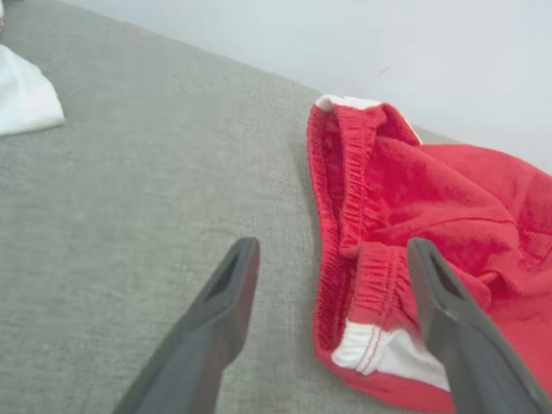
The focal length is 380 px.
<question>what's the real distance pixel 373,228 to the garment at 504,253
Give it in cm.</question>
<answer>7.5 cm</answer>
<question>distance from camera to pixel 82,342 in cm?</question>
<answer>15.1 cm</answer>
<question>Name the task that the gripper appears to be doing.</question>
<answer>Picking up or handling fabric</answer>
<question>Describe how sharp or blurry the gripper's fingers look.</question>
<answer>Slightly blurry</answer>
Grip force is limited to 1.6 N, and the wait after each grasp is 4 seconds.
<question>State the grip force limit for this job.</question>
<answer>1.6 N</answer>
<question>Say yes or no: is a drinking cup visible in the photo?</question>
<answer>No</answer>
